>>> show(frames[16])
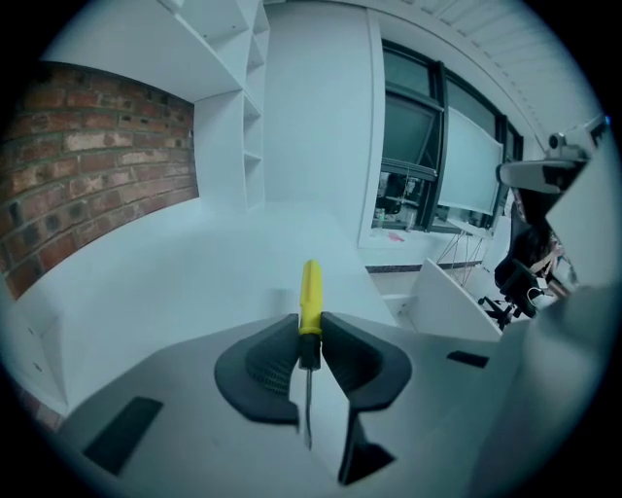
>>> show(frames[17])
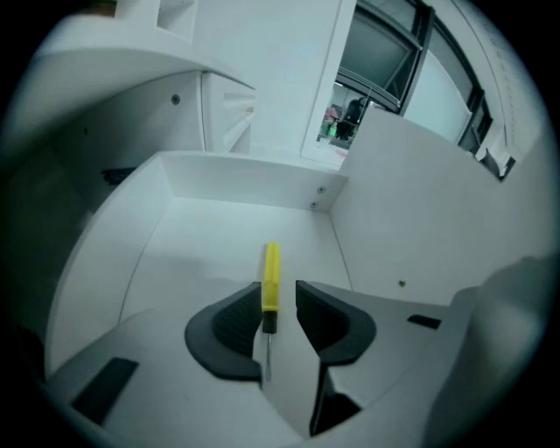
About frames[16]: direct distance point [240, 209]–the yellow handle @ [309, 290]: 56.8 centimeters
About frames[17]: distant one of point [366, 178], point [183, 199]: Point [183, 199]
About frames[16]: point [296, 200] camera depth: 108.7 centimeters
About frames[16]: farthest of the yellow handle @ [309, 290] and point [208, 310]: Point [208, 310]
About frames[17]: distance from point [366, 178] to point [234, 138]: 29.9 centimeters
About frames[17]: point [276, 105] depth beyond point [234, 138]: 44.6 centimeters
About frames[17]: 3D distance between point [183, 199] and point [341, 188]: 25.7 centimeters
